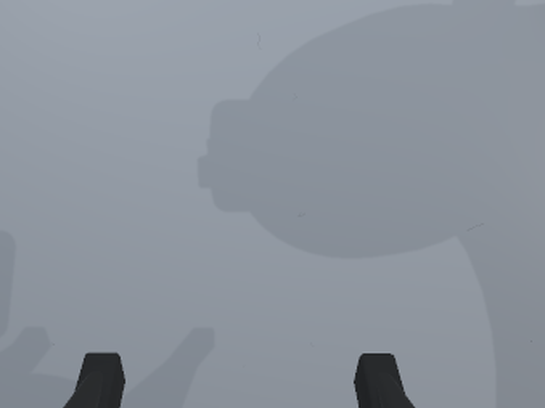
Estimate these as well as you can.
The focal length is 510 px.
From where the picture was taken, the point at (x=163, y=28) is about 14.5 centimetres away.
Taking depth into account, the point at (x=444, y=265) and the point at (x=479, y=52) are 8.7 centimetres apart.
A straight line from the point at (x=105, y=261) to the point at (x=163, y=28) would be 9.5 centimetres long.
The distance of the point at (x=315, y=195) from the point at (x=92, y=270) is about 9.3 centimetres.
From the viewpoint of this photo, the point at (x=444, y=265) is 20.9 centimetres away.
